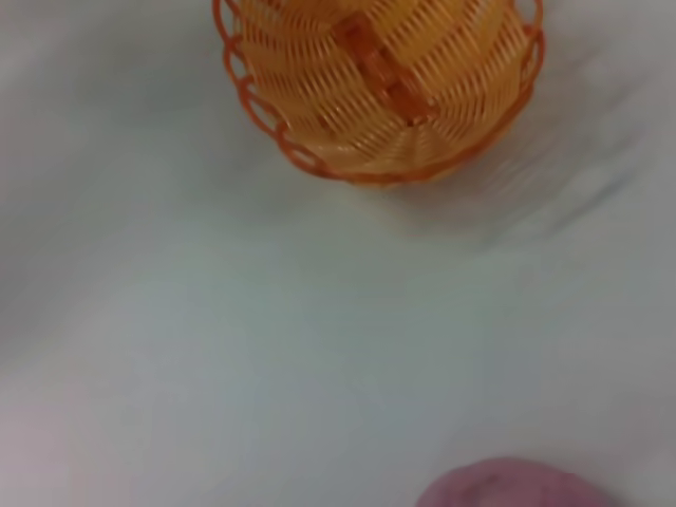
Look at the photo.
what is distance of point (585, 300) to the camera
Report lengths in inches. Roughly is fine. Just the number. 9
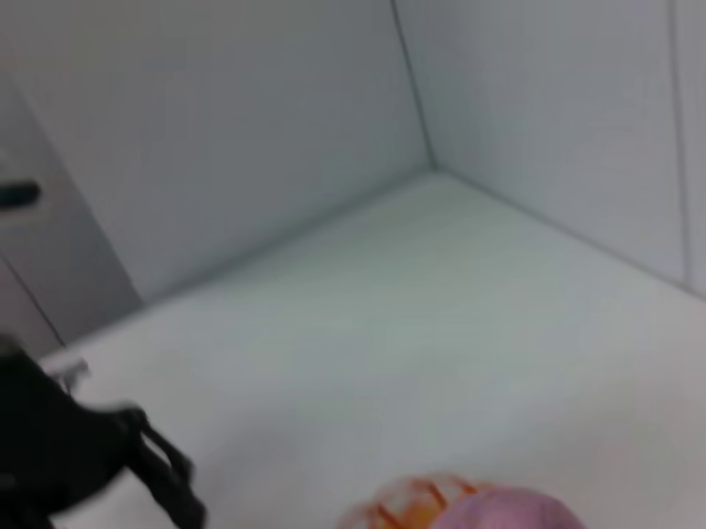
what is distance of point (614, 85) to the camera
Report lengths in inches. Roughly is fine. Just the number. 21
